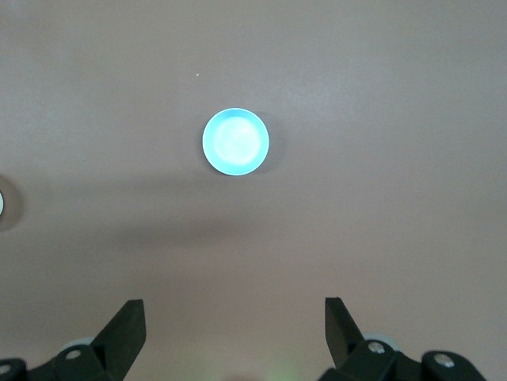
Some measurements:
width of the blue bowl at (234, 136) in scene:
12 cm.
